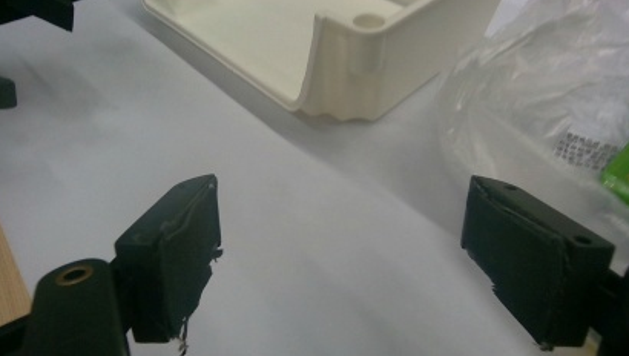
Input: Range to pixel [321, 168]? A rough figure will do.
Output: ~21 centimeters
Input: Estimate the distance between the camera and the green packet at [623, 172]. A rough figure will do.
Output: ~17 centimeters
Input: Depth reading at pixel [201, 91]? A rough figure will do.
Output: ~26 centimeters
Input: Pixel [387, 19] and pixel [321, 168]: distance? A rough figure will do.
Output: ~9 centimeters
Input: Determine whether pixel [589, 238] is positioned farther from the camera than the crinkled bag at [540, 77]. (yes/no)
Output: no
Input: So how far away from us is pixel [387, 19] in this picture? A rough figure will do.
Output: ~16 centimeters
